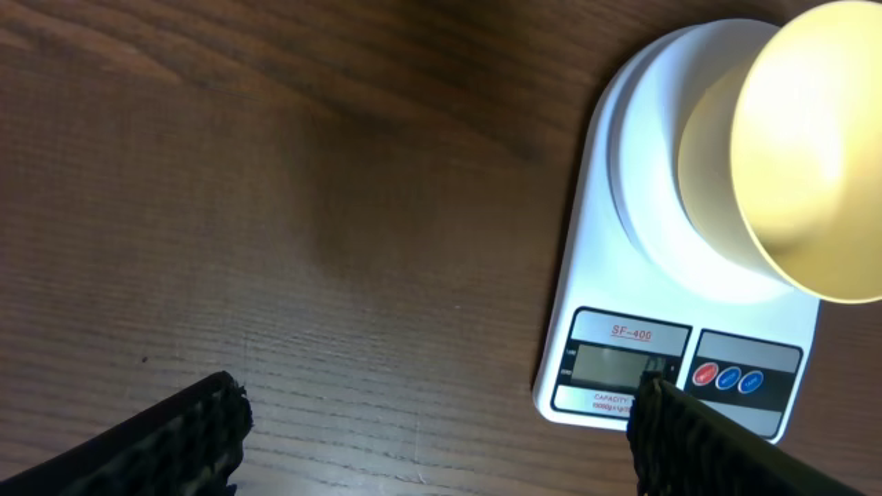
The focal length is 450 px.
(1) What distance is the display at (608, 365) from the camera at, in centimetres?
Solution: 22.8
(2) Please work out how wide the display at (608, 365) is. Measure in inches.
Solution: 0.8
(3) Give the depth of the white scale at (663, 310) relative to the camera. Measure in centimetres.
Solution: 22.9
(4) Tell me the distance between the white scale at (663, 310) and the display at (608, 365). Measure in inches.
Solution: 1.6
